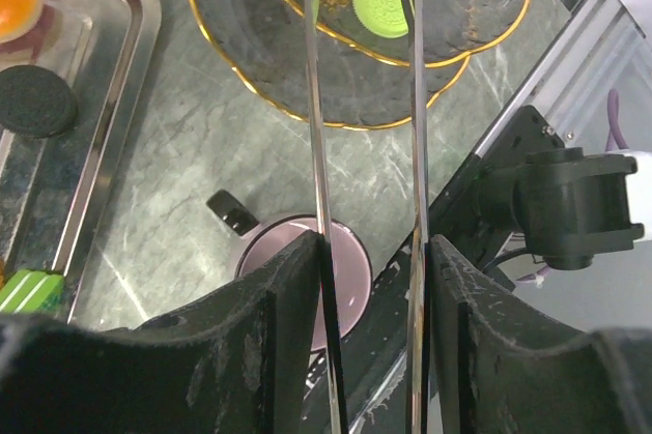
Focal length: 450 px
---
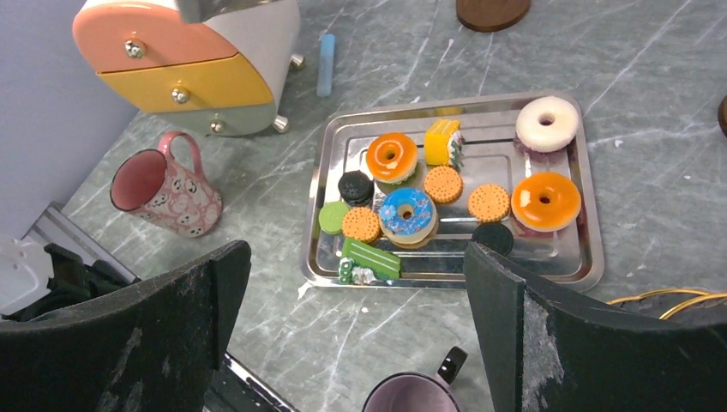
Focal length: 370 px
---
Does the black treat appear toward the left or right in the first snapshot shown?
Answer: Left.
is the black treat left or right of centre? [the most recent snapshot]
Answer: Right.
